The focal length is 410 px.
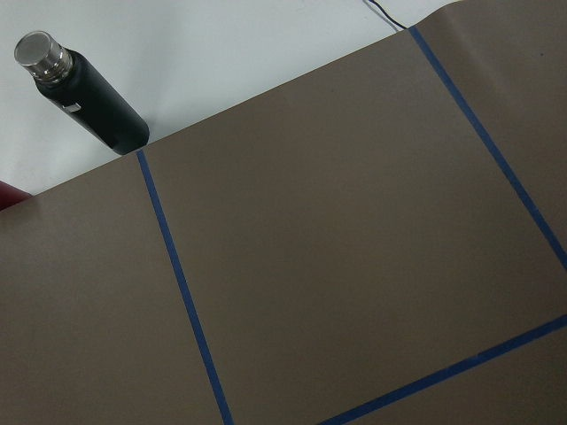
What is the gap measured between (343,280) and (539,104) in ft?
1.047

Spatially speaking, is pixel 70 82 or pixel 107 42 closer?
pixel 70 82

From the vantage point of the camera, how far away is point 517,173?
474 millimetres

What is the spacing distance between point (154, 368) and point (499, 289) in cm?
39.0

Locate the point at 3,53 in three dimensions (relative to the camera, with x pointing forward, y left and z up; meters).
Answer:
(0.769, 0.526, 0.304)

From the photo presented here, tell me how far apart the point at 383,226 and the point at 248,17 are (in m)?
0.468

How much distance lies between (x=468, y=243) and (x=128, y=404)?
1.378 ft

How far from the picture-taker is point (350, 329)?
451mm

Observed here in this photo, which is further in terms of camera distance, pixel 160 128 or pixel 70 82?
pixel 160 128

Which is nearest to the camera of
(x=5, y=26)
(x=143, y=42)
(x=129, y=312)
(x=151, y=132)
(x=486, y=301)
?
(x=486, y=301)

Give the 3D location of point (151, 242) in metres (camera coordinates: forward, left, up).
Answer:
(0.513, 0.165, -0.034)

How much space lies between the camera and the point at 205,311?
0.478m

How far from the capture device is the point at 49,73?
1.552ft

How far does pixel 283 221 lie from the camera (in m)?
0.496

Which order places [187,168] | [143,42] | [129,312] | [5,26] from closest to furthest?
1. [129,312]
2. [187,168]
3. [143,42]
4. [5,26]

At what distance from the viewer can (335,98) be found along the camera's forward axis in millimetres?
534

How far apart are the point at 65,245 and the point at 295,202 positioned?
0.301m

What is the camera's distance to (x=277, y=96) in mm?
547

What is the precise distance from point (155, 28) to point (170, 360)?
1.899 ft

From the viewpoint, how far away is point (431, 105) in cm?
51.3

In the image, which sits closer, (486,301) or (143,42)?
(486,301)

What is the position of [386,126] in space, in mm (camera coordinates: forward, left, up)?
(514, -128, 111)

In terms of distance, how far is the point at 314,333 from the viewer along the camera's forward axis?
0.455 meters
